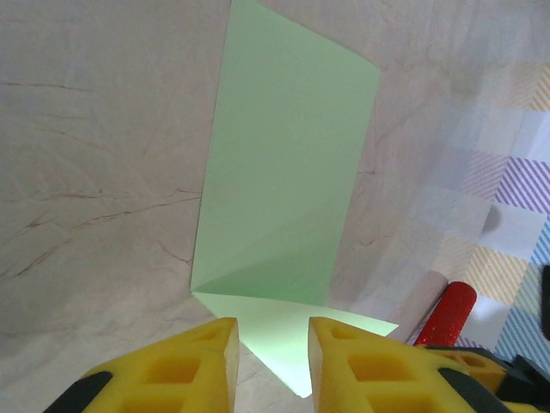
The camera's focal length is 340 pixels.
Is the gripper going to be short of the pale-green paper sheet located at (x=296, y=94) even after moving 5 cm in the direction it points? Yes.
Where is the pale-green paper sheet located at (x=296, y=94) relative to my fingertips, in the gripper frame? Right 1.0 cm; up 5.4 cm; forward 7.1 cm.
